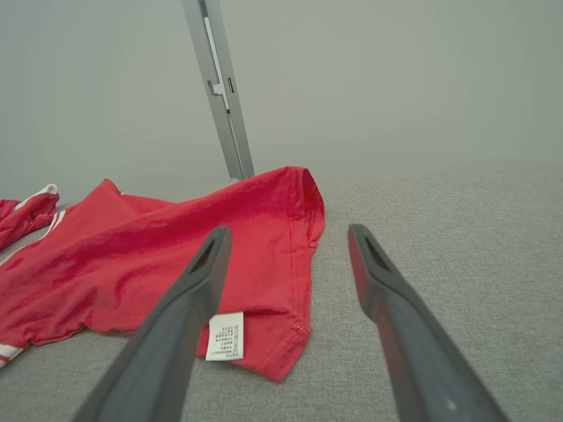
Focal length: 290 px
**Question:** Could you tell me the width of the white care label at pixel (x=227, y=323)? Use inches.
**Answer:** 1.0 inches

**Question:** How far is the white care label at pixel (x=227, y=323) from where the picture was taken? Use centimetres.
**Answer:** 21.1 centimetres

